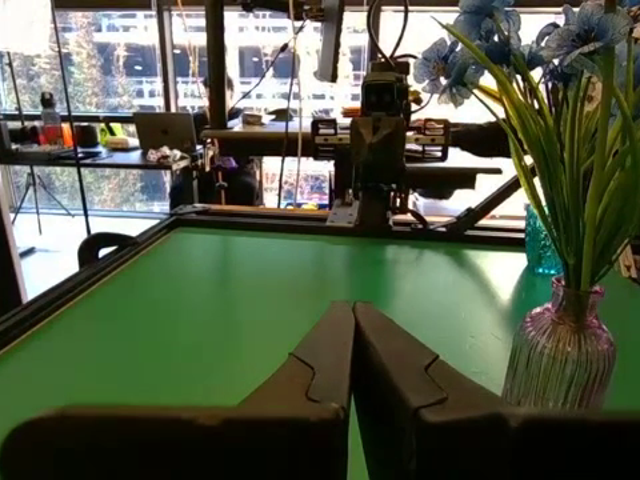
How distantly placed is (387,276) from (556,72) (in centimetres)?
41.8

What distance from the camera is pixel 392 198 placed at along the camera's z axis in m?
0.785

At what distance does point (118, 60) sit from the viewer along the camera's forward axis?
339.0cm

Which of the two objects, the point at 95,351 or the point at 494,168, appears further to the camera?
the point at 494,168

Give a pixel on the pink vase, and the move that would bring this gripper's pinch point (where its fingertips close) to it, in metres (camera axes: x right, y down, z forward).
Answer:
(556, 352), offset (0.148, 0.054, 0.175)

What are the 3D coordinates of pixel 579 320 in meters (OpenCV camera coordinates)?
(0.172, 0.054, 0.287)

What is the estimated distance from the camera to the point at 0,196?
215.1 centimetres

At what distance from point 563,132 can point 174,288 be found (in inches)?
18.96

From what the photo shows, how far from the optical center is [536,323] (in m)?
0.306

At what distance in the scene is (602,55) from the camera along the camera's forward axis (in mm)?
206

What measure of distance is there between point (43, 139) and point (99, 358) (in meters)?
2.696

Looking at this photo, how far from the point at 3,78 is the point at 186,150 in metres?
1.965

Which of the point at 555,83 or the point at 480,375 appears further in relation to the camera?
the point at 480,375

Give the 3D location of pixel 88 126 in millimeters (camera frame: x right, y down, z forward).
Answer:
(-1544, -760, 2842)

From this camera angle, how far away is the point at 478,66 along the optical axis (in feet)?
0.902

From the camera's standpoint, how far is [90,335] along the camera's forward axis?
458 mm

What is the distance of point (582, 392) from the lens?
28.0 centimetres

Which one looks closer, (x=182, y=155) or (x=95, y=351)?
(x=95, y=351)
